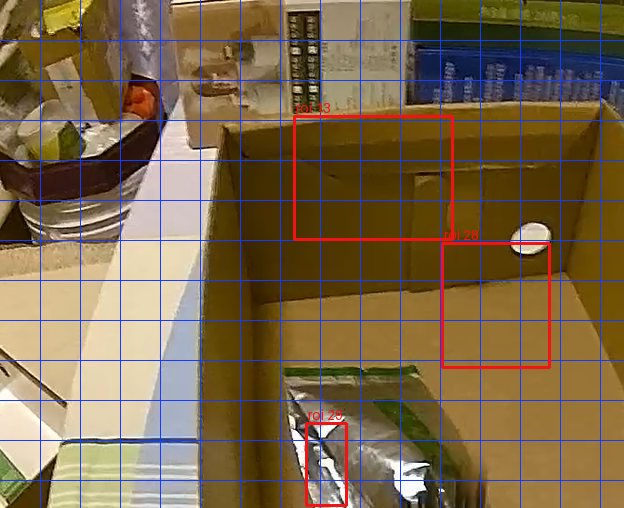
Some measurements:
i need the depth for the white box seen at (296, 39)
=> approx. 52.2 cm
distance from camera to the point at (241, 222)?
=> approx. 39.7 cm
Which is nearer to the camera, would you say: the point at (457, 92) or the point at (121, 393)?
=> the point at (121, 393)
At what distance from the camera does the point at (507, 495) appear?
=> approx. 32.2 cm
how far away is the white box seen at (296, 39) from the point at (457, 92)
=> approx. 13.0 cm
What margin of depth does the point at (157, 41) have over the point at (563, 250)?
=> approx. 117.2 cm
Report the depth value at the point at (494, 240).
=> approx. 41.6 cm
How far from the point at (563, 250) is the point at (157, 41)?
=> approx. 138.4 cm
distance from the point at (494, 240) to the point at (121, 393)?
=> approx. 24.0 cm
